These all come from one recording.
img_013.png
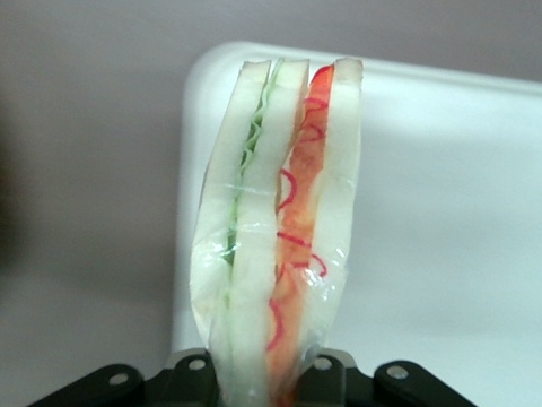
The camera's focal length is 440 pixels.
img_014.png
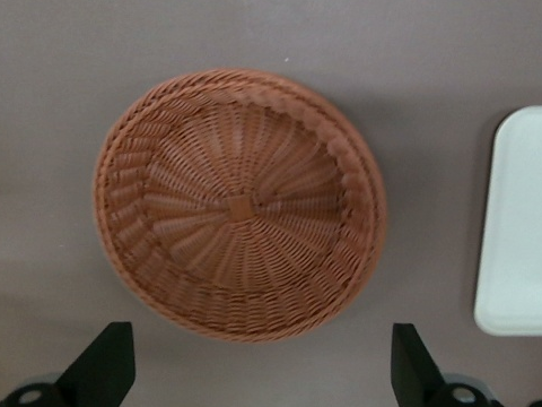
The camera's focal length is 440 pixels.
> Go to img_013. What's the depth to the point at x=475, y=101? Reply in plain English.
255 millimetres or so.
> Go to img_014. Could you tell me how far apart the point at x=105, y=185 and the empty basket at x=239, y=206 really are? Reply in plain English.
Roughly 136 millimetres.
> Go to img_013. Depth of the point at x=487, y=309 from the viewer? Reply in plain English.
Depth: 298 millimetres.
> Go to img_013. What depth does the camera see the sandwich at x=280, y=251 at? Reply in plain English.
Roughly 123 millimetres from the viewpoint.
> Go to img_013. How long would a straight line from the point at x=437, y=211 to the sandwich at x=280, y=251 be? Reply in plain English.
Somewhere around 187 millimetres.
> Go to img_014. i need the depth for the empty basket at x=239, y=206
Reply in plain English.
That's 477 millimetres.
